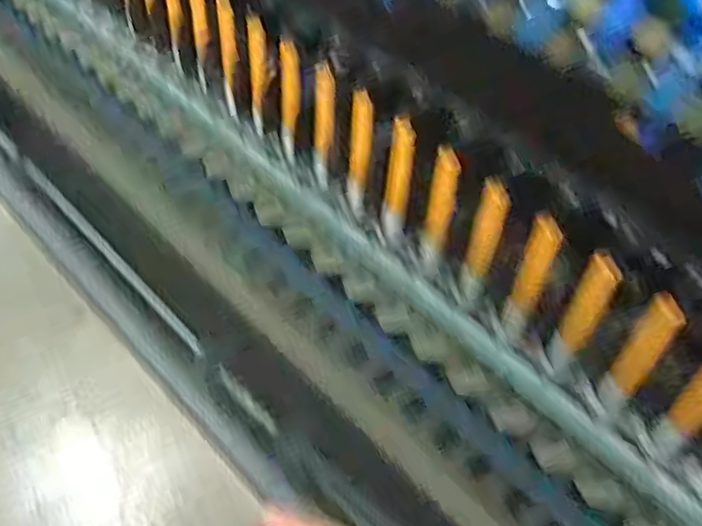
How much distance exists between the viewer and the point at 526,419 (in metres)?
0.87

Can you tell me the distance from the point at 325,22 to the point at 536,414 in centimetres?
54.4

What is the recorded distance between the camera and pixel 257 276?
1.21 meters

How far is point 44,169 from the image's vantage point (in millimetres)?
1863

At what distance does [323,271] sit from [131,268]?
0.84 meters

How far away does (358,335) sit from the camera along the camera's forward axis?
104.9cm

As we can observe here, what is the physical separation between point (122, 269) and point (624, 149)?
133.0 cm

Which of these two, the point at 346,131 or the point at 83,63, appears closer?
the point at 346,131

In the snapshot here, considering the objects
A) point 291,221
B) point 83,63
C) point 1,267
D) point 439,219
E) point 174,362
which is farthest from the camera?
point 1,267

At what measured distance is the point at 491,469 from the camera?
96.5cm

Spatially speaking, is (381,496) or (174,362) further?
(174,362)

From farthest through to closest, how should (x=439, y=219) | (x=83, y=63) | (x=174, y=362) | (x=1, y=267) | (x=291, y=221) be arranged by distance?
1. (x=1, y=267)
2. (x=174, y=362)
3. (x=83, y=63)
4. (x=291, y=221)
5. (x=439, y=219)

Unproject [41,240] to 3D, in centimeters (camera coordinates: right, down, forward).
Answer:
(-78.7, -5.7, 179.4)

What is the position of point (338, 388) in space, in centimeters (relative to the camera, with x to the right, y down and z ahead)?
(-2.1, 21.3, 119.5)

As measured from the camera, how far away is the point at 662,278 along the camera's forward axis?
0.68m

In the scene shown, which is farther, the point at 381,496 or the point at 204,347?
the point at 204,347

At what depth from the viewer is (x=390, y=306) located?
98.5 centimetres

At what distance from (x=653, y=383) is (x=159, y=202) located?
104.0cm

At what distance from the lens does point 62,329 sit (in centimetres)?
168.5

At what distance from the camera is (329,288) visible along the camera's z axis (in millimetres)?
1065

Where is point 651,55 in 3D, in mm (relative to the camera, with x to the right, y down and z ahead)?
(261, -180, 612)

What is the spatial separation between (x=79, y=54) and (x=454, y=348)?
0.95 meters

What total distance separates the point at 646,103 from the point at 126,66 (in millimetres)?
909
